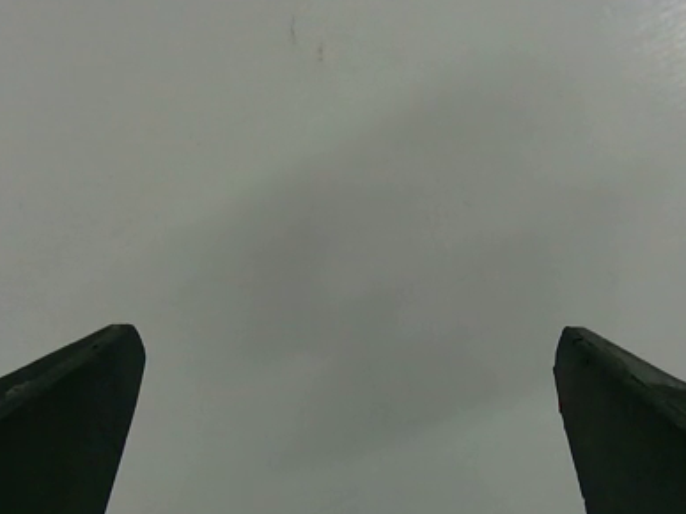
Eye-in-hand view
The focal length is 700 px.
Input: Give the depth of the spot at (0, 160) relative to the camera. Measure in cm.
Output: 38.7
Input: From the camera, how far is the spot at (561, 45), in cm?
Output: 27.5
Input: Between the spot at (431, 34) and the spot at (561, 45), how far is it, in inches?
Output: 2.1
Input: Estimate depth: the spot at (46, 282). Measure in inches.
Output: 15.6
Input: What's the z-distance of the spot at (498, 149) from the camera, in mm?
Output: 293
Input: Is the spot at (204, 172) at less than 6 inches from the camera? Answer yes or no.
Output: no
